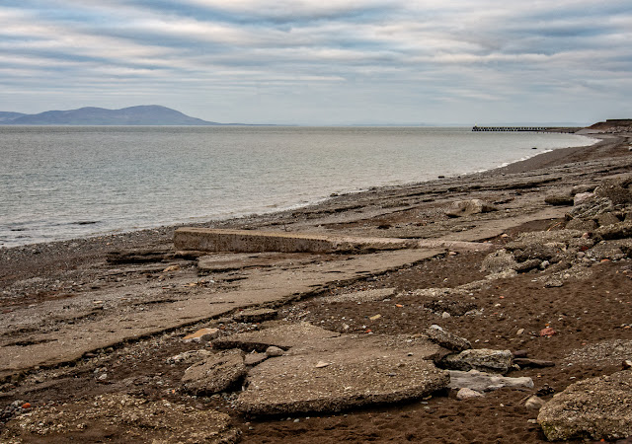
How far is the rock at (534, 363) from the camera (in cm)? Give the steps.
Opposite edges: (513, 362), (554, 362)
True span ≈ 33.7 cm
Apparent span = 554 - 513 = 41 px
Focal length ≈ 590 px
Distance = focal length · true span / apparent span = 590 · 33.7 / 41 = 485.0 cm
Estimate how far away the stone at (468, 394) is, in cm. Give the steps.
Opposite edges: (455, 395), (484, 395)
True span ≈ 20.4 cm
Apparent span = 484 - 455 = 29 px
Distance = focal length · true span / apparent span = 590 · 20.4 / 29 = 415.0 cm
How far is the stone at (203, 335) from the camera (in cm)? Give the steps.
Opposite edges: (182, 337), (218, 333)
True span ≈ 37.8 cm
Apparent span = √((218 - 182)² + (337 - 333)²) = 36 px
Distance = focal length · true span / apparent span = 590 · 37.8 / 36 = 619.5 cm
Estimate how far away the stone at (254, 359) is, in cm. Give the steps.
Opposite edges: (244, 358), (267, 358)
True span ≈ 20.4 cm
Apparent span = 267 - 244 = 23 px
Distance = focal length · true span / apparent span = 590 · 20.4 / 23 = 523.3 cm
